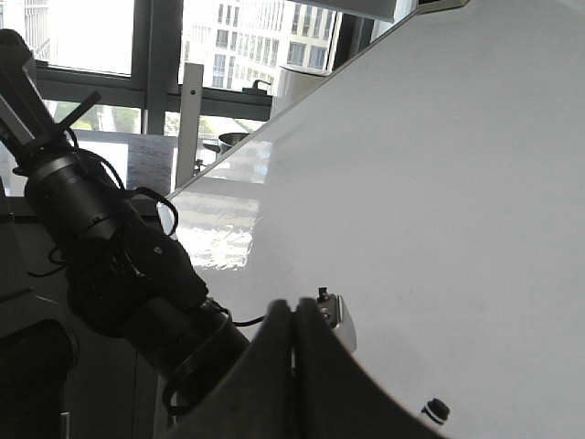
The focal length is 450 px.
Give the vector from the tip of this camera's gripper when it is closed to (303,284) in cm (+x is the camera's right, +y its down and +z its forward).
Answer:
(0.7, 5.7, 41.4)

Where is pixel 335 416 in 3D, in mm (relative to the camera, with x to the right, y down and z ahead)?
(6, 30, 66)

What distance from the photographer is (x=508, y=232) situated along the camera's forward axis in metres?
0.432

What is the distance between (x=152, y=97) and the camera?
1668mm

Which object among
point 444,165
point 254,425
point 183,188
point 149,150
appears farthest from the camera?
point 149,150

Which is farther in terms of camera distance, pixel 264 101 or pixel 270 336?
pixel 264 101

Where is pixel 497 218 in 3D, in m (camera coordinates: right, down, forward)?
(0.202, 0.008, 0.451)

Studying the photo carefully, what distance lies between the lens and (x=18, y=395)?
41.9 centimetres

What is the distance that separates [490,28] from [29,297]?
75.5cm

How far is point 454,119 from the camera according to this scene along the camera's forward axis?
1.994 feet

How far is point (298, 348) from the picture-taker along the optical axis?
92 mm

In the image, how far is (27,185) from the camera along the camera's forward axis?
302 mm

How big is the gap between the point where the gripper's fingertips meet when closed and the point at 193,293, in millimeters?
205

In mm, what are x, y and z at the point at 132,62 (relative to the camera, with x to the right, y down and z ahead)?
(-594, -533, 1631)

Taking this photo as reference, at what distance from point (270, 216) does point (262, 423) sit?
61.6cm

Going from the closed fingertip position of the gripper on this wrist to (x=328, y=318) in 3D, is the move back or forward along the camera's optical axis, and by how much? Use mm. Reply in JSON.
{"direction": "forward", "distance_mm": 203}

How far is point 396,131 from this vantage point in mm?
662

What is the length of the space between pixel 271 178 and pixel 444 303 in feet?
1.361

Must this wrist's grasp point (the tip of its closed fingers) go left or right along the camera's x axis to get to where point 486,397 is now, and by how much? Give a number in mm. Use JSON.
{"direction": "right", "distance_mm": 142}

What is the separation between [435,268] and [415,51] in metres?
0.518

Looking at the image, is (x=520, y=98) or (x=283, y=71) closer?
(x=520, y=98)

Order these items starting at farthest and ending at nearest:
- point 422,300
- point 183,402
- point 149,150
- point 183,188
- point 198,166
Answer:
point 149,150, point 198,166, point 183,188, point 422,300, point 183,402

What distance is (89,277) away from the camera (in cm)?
28.5

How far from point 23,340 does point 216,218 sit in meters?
0.373

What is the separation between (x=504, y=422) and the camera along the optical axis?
1.057ft

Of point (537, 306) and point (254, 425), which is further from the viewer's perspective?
point (537, 306)

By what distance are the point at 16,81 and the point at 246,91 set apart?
5.097 ft
